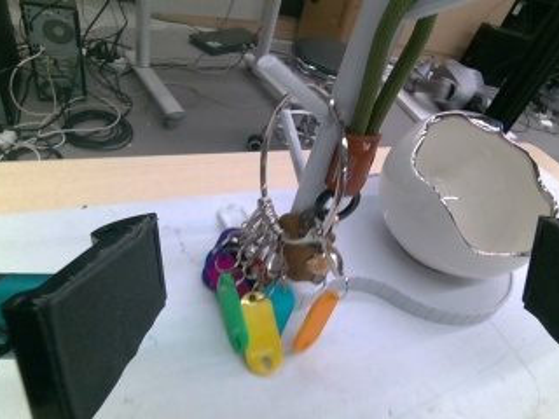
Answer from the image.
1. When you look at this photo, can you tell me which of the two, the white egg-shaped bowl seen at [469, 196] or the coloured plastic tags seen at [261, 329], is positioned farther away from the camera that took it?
The white egg-shaped bowl.
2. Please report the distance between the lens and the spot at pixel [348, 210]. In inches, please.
8.0 in.
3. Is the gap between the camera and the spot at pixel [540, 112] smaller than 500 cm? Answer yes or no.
Yes.
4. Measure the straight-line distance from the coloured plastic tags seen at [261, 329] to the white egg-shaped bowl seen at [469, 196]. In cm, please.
22.6 cm.
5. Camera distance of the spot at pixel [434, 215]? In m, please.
0.246 m.
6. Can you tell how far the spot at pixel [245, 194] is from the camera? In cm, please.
33.0 cm.
